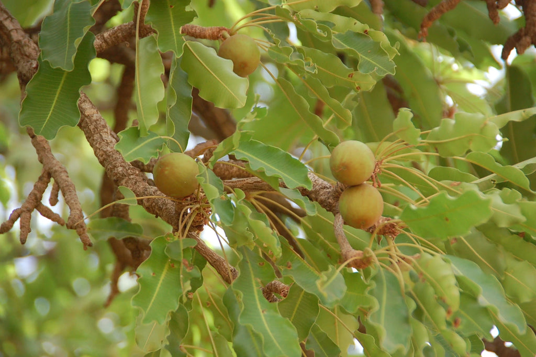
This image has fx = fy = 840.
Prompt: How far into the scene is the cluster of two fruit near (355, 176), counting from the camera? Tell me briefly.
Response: Roughly 29.5 inches.

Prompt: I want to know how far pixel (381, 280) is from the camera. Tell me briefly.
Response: 27.1 inches, roughly.

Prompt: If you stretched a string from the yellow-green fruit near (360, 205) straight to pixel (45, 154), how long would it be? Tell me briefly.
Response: About 13.9 inches.

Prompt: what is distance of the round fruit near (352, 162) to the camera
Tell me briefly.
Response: 29.3 inches or so.

